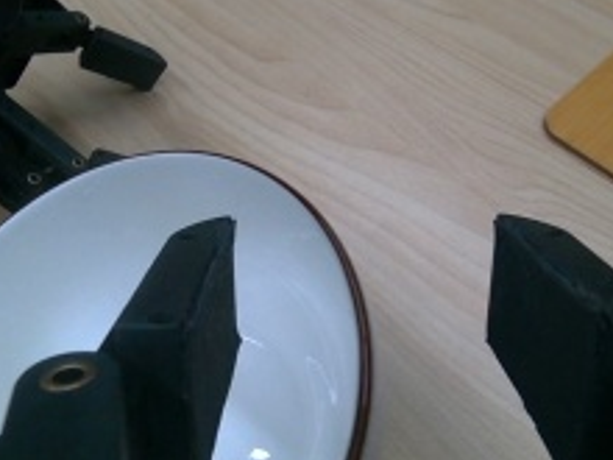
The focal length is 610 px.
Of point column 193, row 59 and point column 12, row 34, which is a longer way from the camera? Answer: I'd go with point column 193, row 59.
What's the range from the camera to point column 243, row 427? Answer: Maybe 0.232m.
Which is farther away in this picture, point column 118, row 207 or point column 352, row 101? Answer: It would be point column 352, row 101.
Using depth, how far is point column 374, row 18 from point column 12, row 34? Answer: Around 0.197m.
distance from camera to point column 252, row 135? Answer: Depth: 0.318m.
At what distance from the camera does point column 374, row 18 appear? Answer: Approximately 0.356m.
